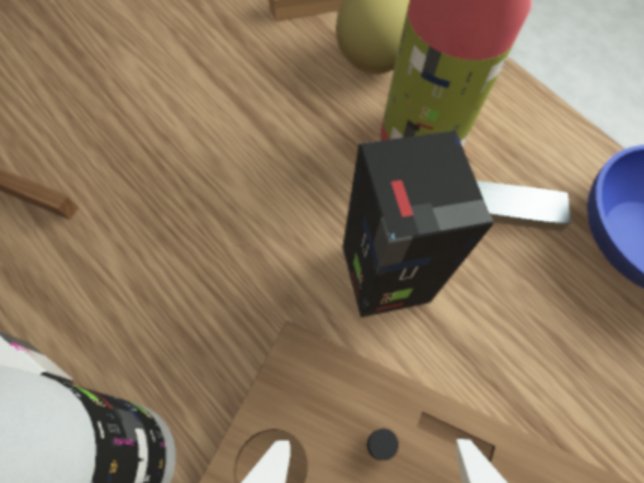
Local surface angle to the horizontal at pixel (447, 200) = 0 deg
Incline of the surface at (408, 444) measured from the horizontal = 0 deg
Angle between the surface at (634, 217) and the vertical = 90 deg
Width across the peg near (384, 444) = 1.4 centimeters
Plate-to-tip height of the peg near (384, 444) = 1.0 centimeters
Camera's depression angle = 64 deg
